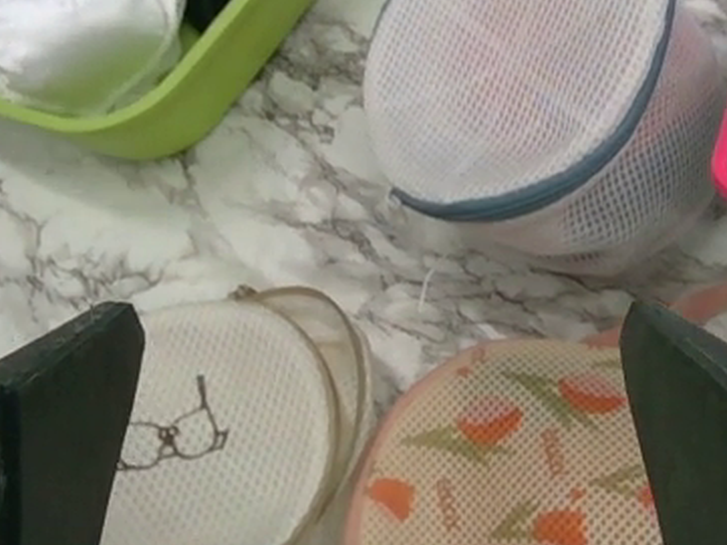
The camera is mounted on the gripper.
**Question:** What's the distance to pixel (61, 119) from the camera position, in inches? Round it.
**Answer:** 19

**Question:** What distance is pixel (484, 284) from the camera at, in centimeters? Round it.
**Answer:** 47

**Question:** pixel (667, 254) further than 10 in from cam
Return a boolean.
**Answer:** true

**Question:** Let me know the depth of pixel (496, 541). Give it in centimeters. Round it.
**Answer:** 37

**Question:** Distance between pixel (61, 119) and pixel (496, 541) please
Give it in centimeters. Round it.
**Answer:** 31

